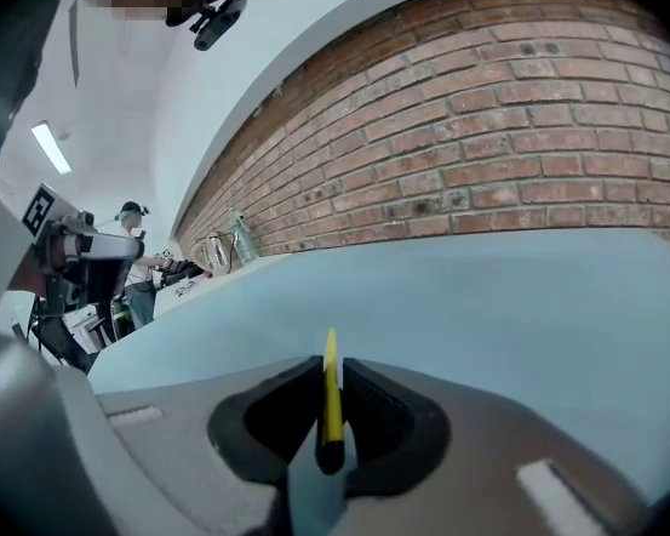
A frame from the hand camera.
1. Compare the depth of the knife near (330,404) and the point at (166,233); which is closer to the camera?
the knife near (330,404)
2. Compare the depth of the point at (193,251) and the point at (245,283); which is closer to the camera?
the point at (245,283)
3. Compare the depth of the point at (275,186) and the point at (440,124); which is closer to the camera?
the point at (440,124)
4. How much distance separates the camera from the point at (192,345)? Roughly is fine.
27 cm
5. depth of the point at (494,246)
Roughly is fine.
30 cm
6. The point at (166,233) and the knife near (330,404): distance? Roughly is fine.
388 cm
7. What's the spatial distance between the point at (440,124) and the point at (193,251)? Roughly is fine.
102 cm
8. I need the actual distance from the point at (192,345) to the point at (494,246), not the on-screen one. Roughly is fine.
60 cm
